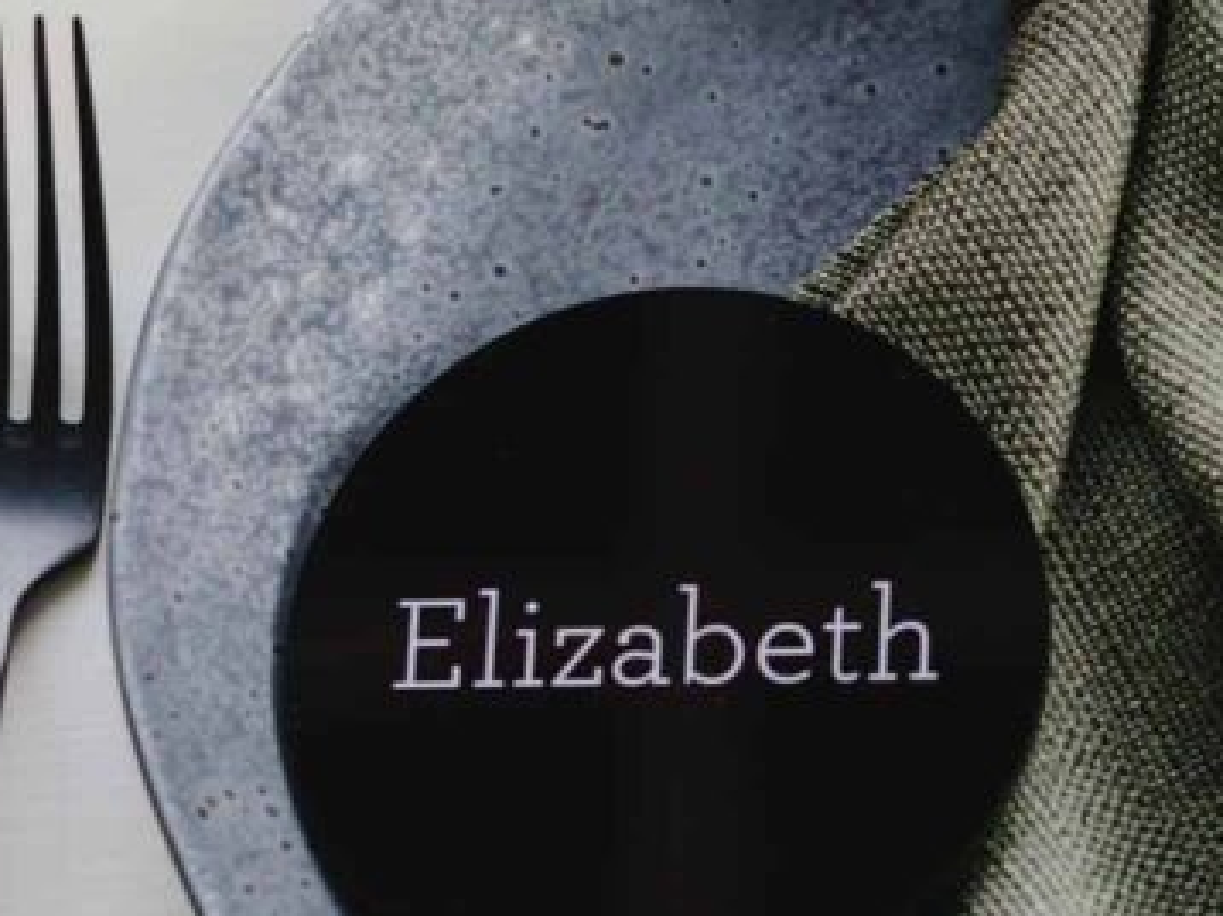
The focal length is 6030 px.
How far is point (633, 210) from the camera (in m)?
0.80
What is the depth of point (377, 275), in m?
0.79
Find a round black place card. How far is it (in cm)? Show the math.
Pixel: (661, 654)
Endpoints: (319, 859), (995, 452)
Span in pixels = √((995 − 319)² + (859 − 452)²) = 789 px
Physical span ≈ 9.8 cm
Depth = focal length × physical span ÷ span in pixels = 6030 × 9.8 ÷ 789 = 74.9 cm
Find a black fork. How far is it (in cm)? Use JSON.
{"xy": [5, 569], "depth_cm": 79.5}
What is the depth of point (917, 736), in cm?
74.7
